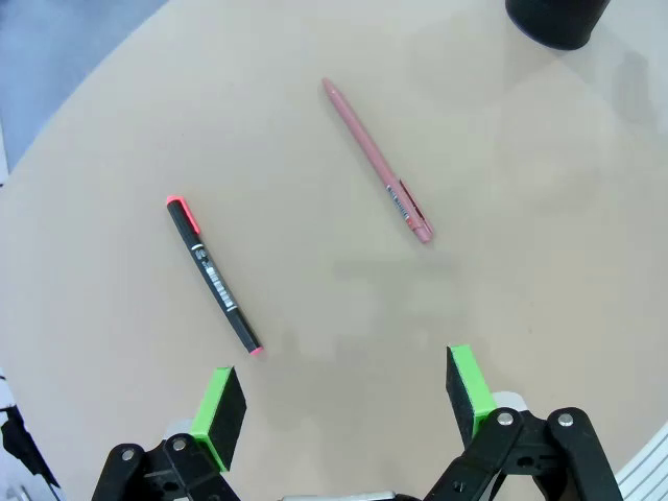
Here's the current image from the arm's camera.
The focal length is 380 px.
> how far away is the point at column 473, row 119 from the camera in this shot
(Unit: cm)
Measured from the camera, the point at column 473, row 119 is 25.0 cm away.
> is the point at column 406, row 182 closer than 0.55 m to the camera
yes
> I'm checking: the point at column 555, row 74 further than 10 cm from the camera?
yes
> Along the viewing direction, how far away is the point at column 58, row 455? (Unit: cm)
The point at column 58, row 455 appears at a camera distance of 28.3 cm.
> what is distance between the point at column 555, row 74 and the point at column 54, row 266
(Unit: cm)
The estimated distance from the point at column 54, row 266 to the point at column 555, row 74 is 48.2 cm.
